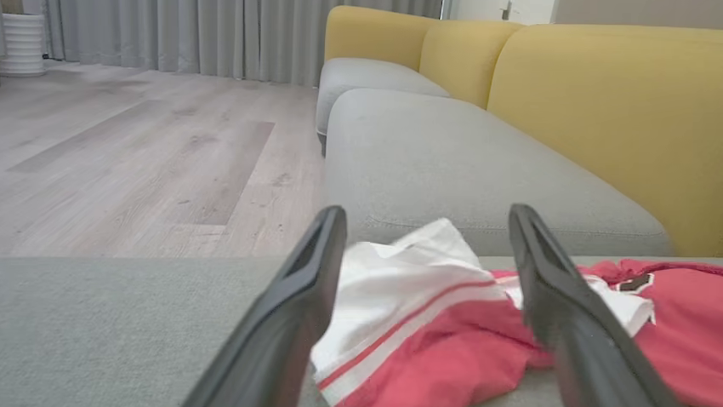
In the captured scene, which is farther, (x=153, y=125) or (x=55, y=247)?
(x=153, y=125)

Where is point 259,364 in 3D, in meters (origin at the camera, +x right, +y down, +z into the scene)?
(-0.015, 0.024, 0.066)

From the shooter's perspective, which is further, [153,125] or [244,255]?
[153,125]

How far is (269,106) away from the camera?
8.541 ft

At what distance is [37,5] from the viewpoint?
3027 millimetres

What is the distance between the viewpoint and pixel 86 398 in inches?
9.52

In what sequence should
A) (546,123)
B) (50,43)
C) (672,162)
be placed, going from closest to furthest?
(672,162)
(546,123)
(50,43)

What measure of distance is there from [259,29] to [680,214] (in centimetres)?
322.9

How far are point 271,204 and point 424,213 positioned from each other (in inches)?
33.23

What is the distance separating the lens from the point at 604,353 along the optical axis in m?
0.06

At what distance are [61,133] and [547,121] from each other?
1.83 meters

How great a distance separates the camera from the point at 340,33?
262.7cm

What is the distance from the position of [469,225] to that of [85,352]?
449mm

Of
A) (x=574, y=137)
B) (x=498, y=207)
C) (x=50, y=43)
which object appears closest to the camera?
(x=498, y=207)

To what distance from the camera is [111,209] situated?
124.4 centimetres

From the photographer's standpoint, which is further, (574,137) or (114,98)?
(114,98)

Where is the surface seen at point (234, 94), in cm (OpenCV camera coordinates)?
(-81.6, -71.4, 282.0)

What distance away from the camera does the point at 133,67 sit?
327.3cm

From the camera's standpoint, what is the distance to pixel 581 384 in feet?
0.21

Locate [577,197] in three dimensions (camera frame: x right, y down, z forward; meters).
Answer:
(0.363, -0.008, 0.658)

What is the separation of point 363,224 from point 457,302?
1.085 ft

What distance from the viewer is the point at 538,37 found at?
49.54 inches

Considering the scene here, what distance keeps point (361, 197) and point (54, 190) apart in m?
1.11
